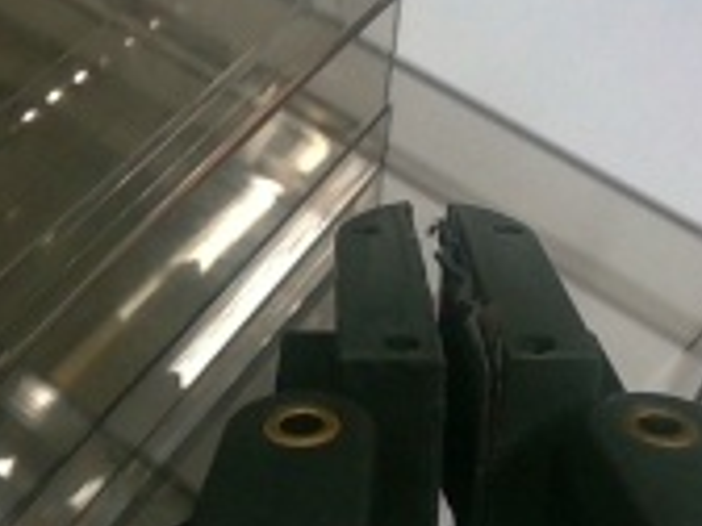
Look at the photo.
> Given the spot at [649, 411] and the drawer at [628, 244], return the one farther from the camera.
The drawer at [628, 244]
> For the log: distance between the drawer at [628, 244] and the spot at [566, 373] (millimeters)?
~183 millimeters
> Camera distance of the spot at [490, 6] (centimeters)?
~30.0 centimeters
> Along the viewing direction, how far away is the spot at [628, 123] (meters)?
~0.275 meters
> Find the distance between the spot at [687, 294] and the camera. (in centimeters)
~24.4 centimeters
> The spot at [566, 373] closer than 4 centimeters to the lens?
No
